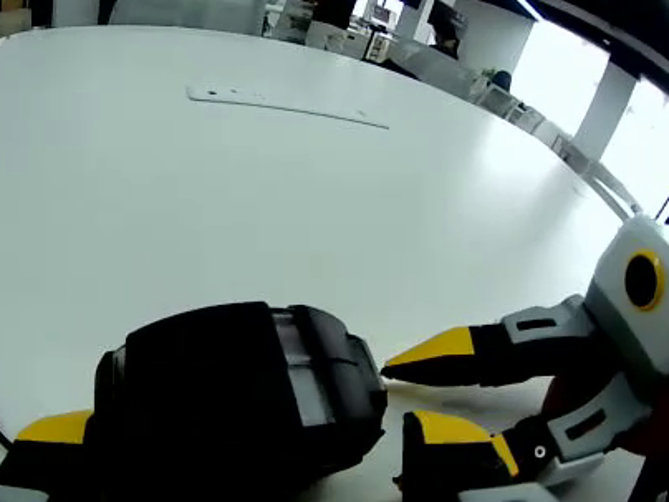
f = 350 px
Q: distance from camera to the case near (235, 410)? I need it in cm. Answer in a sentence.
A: Looking through the camera, the case near (235, 410) is about 6.4 cm away.
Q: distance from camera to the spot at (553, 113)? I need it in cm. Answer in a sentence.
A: Looking through the camera, the spot at (553, 113) is about 439.1 cm away.
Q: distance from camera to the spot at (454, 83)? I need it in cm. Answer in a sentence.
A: Looking through the camera, the spot at (454, 83) is about 179.1 cm away.
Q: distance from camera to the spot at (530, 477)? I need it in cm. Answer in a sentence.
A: Looking through the camera, the spot at (530, 477) is about 10.7 cm away.
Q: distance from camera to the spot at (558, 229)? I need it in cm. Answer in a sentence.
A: Looking through the camera, the spot at (558, 229) is about 53.1 cm away.
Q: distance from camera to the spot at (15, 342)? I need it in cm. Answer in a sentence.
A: Looking through the camera, the spot at (15, 342) is about 10.9 cm away.
